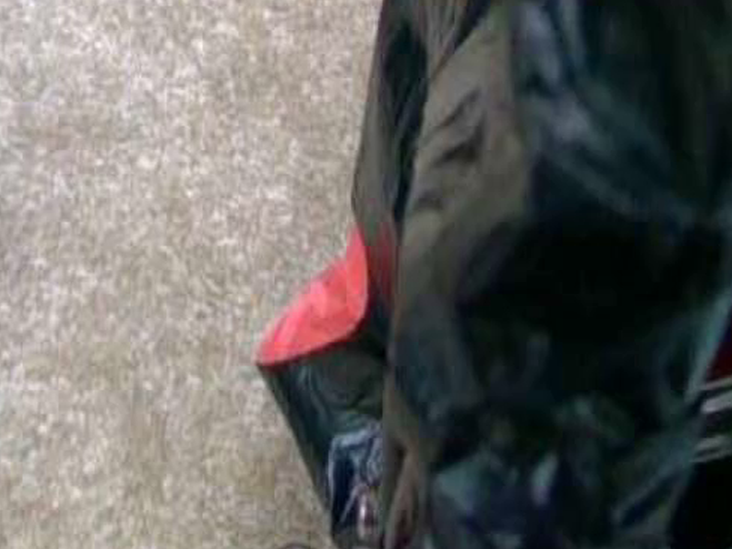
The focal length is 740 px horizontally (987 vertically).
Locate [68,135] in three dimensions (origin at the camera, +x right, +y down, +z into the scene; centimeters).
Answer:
(-11.9, -4.1, 30.8)

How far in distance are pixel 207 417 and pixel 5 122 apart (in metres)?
0.123

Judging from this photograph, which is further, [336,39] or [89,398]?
[336,39]

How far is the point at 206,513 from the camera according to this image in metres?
0.269

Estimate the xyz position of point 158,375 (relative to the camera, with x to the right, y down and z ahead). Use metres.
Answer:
(-0.078, 0.029, 0.283)

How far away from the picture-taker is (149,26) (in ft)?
1.064

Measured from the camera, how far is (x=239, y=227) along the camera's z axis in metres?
0.302

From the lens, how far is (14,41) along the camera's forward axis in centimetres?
31.7

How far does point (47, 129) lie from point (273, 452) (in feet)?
0.444

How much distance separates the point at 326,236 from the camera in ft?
0.993

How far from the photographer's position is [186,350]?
287 millimetres

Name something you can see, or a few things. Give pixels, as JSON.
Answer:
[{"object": "black bag", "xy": [570, 191]}, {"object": "red packet", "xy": [323, 309]}]

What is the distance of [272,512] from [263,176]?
4.09 inches

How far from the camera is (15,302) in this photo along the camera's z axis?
28.7cm

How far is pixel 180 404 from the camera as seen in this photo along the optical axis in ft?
0.920

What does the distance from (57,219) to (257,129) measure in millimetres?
83
